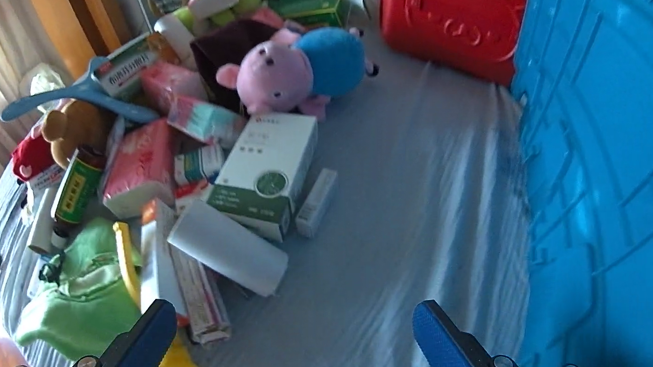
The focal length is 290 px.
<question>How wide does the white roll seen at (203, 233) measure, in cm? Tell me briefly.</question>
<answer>The estimated width of the white roll seen at (203, 233) is 4.3cm.</answer>
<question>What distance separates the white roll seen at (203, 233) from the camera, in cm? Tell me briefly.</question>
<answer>In camera coordinates, the white roll seen at (203, 233) has a depth of 21.6cm.</answer>
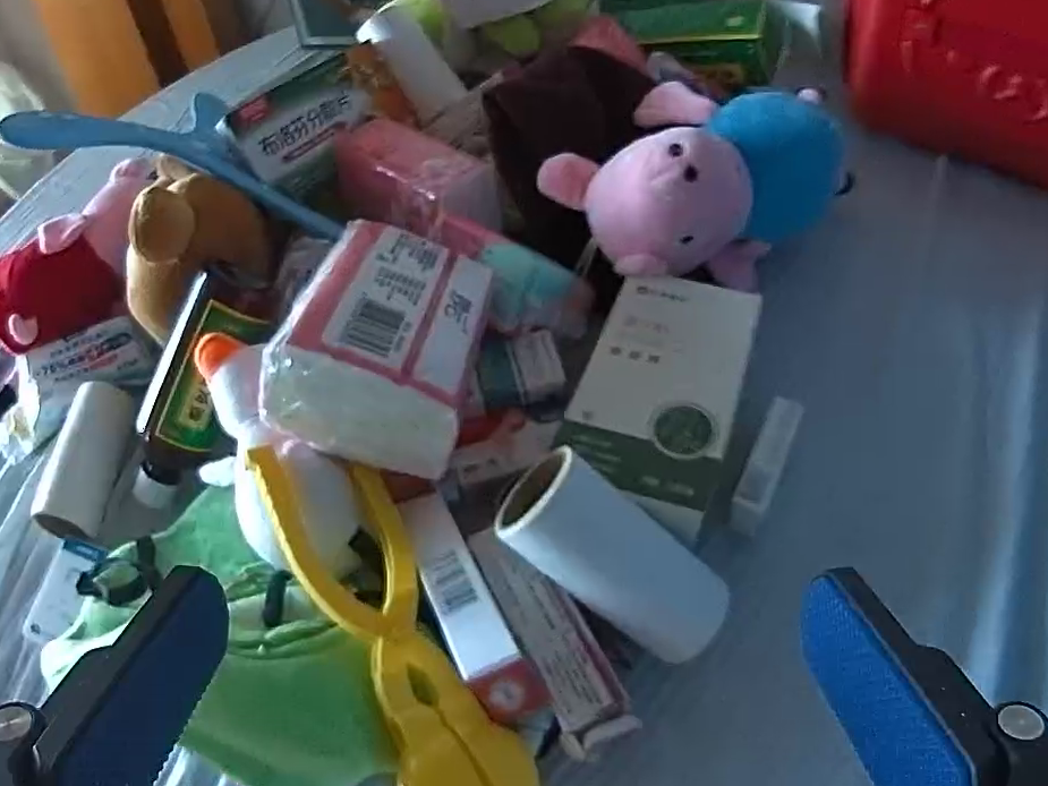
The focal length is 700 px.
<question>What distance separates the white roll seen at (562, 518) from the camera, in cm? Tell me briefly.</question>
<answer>In camera coordinates, the white roll seen at (562, 518) has a depth of 25.7cm.</answer>
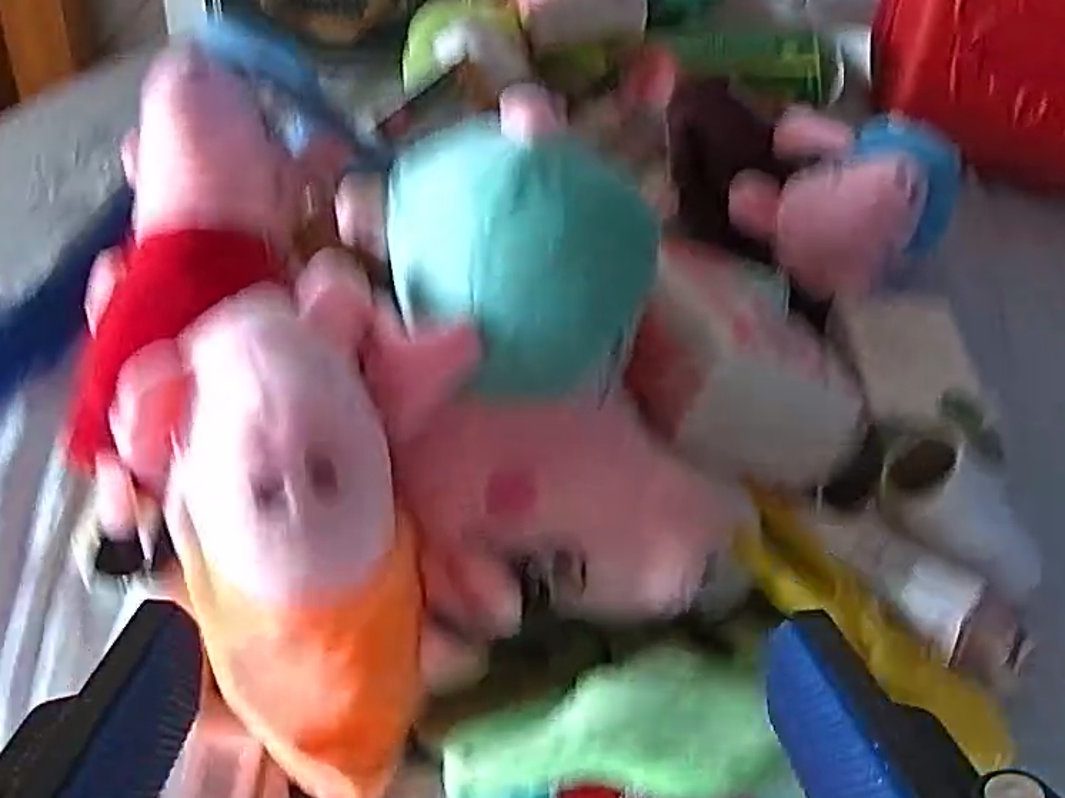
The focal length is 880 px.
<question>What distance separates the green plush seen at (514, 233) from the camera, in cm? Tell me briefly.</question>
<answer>In camera coordinates, the green plush seen at (514, 233) has a depth of 28.2cm.</answer>
